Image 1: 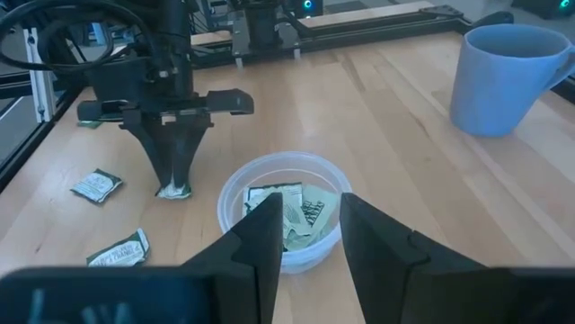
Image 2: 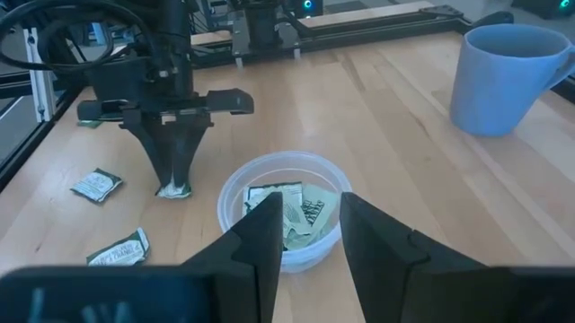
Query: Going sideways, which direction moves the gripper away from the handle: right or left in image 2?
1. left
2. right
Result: 1. left
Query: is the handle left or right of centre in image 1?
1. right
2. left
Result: 1. right
